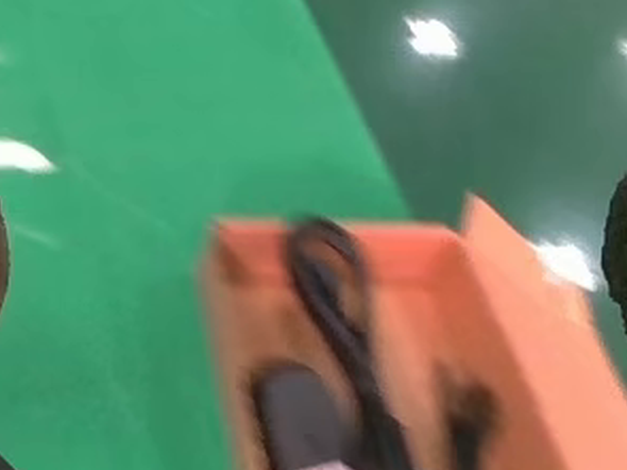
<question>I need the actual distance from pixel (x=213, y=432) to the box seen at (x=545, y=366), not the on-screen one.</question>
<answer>They're about 221 millimeters apart.</answer>
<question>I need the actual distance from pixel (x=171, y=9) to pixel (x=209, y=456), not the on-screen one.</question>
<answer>They're about 408 millimeters apart.</answer>
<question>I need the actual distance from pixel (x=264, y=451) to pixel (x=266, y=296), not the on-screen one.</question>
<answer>They're about 124 millimeters apart.</answer>
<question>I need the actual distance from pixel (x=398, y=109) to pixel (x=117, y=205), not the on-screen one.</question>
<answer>They're about 1269 millimeters apart.</answer>
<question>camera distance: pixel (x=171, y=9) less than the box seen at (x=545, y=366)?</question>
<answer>no</answer>
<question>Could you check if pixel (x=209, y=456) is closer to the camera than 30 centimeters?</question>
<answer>no</answer>
